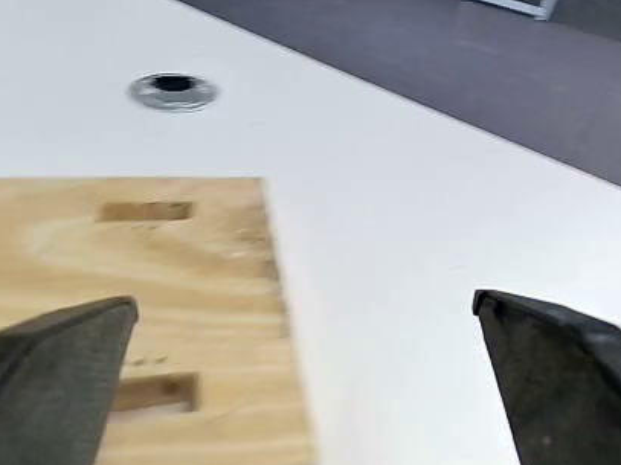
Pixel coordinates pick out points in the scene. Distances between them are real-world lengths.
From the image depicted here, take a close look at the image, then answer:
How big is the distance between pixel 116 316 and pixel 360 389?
0.372 feet

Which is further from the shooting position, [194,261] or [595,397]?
[194,261]

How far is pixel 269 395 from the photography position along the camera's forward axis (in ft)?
0.484

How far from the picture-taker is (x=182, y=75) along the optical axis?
1.226 feet

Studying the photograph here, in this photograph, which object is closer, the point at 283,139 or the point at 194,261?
the point at 194,261

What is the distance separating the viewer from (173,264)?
0.181m

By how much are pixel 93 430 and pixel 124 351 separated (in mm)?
18

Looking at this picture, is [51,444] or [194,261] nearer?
[51,444]

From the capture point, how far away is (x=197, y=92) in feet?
1.165

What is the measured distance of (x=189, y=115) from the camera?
33.2 centimetres

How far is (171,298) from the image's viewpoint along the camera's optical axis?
0.168 metres

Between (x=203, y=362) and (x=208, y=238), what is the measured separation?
0.059 metres

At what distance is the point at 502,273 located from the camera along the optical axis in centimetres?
24.8

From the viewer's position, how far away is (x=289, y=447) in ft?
0.451

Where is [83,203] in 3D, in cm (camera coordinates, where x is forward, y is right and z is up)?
(20.0, -9.7, 1.2)

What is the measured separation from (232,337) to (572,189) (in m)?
0.271

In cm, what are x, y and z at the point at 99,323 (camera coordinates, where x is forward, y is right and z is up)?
(8.5, -3.8, -1.7)

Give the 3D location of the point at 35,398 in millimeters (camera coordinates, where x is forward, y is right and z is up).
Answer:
(66, -39, -24)

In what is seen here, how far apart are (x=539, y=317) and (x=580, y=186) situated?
293mm

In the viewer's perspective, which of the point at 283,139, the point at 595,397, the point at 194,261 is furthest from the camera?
the point at 283,139

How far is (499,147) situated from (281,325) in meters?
0.258

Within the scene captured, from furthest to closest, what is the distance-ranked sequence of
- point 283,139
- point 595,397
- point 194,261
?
point 283,139 > point 194,261 > point 595,397

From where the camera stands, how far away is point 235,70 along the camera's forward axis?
15.43 inches
